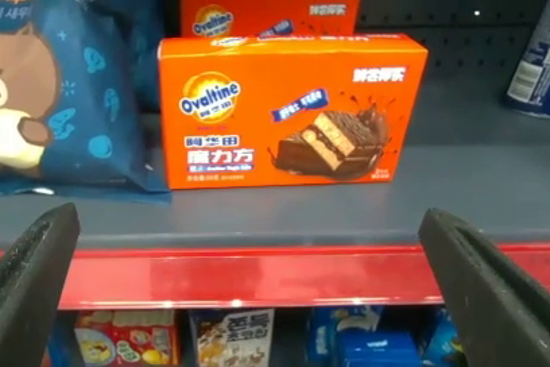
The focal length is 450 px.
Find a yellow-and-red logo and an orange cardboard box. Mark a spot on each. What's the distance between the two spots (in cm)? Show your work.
Yellow-and-red logo: pixel (209, 96), depth: about 29.1 cm
Orange cardboard box: pixel (287, 107), depth: about 30.2 cm
Difference in the image plane: about 5.3 cm
Depth difference = 30.2 - 29.1 = 1.1 cm
Straight-line distance = sqrt(difference in the image plane^2 + depth difference^2) = sqrt(5.3^2 + 1.1^2) = 5.4 cm
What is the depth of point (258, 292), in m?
0.303
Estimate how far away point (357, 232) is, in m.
0.302
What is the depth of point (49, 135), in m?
0.292
